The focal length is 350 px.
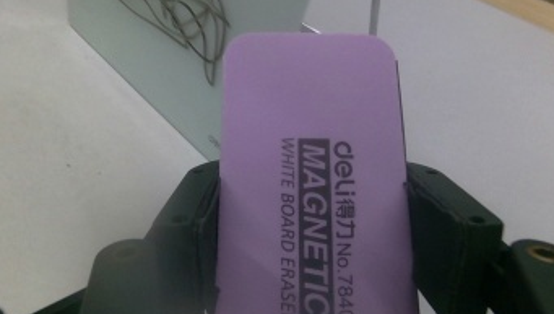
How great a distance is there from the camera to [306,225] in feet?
0.274

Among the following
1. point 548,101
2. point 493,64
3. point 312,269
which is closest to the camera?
point 312,269

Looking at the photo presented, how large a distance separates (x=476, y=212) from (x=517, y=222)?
152 mm

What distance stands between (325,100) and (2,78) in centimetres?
25.8

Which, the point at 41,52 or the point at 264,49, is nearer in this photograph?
the point at 264,49

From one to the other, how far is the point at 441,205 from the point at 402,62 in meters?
0.223

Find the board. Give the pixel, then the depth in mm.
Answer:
(150, 62), 221 mm

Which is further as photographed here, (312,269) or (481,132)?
(481,132)

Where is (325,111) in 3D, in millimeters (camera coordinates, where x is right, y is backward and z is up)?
(12, -87, 11)

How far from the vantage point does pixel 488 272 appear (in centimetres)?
6.8

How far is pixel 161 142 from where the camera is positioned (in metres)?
0.215

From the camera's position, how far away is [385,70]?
0.090m

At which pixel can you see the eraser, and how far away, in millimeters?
(312, 173), 85 millimeters

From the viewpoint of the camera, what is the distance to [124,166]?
203 mm

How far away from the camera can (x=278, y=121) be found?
0.281ft

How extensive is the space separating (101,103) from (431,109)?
22.1 cm

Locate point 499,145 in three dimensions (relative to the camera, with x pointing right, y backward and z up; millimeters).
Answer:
(142, -223, 7)

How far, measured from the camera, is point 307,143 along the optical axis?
0.086 meters

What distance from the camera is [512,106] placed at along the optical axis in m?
0.246
